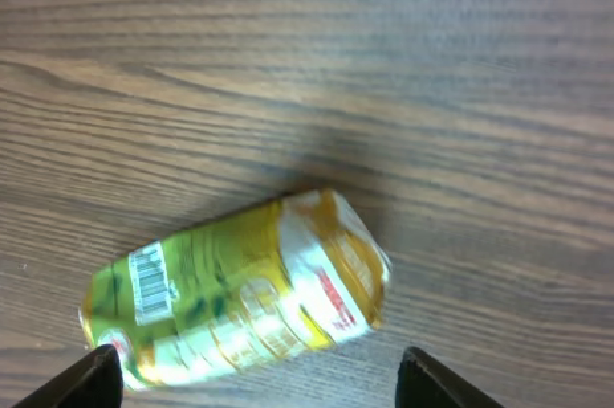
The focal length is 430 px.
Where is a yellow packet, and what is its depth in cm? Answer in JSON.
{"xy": [253, 289], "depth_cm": 16.4}
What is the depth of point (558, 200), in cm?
18.4
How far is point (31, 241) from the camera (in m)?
0.25
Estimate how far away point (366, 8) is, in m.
0.18
